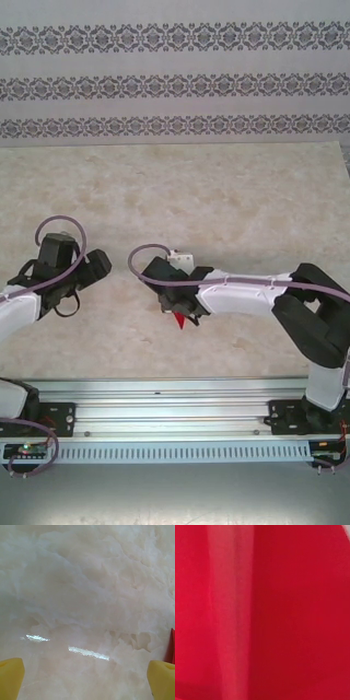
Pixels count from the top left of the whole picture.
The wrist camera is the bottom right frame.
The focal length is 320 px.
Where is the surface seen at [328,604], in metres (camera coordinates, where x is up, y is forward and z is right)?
(0.002, 0.107, 0.021)

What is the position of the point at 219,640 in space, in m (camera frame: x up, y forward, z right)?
(-0.009, 0.103, -0.014)

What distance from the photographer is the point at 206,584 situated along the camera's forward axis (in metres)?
0.105

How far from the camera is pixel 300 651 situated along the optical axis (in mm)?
102

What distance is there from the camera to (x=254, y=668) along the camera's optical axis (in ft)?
0.329

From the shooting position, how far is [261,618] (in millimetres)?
103

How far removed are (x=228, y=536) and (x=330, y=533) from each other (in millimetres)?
34

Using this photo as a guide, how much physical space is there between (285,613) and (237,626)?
0.016 m

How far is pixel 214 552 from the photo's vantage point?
0.107m

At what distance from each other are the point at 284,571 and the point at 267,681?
0.035 metres

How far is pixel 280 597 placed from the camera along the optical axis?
4.12 inches

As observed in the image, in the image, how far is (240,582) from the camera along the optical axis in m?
0.104

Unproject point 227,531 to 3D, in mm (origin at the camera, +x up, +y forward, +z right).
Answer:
(26, 107, -11)

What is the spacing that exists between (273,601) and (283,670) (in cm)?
2.2

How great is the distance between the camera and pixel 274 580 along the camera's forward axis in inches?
4.14

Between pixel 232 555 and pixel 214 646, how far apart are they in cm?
2.9

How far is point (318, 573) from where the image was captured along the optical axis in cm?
10.9
